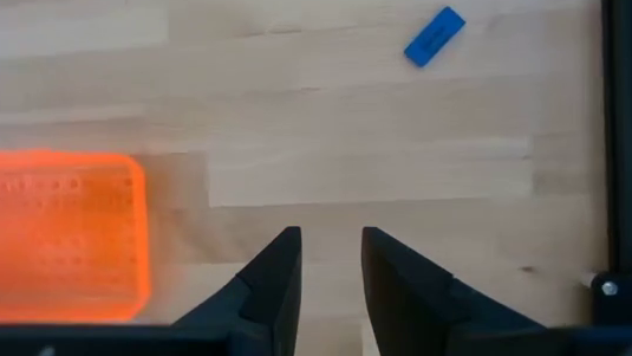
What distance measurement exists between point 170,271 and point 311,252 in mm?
126

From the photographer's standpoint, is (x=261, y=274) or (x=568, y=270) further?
(x=568, y=270)

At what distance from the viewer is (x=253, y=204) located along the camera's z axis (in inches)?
12.71

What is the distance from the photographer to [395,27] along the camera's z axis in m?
0.305

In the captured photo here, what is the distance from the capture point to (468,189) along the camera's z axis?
1.005 ft

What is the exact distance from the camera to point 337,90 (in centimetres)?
31.2

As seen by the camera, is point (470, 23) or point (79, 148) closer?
point (470, 23)

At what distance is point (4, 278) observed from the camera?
1.125 feet

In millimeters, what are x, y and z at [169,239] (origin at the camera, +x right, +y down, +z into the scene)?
(-129, 54, 330)

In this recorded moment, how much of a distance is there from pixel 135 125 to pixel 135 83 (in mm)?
37

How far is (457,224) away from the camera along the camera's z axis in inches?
12.15

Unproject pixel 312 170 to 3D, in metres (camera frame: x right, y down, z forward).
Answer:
(-0.003, -0.006, 0.317)

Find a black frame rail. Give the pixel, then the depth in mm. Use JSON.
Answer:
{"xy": [623, 116], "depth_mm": 281}

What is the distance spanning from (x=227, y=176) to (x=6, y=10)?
0.258 metres

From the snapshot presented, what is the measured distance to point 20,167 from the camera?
0.330 meters

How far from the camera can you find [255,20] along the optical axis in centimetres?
31.4

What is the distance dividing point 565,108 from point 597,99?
0.023m

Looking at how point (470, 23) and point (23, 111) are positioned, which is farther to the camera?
point (23, 111)
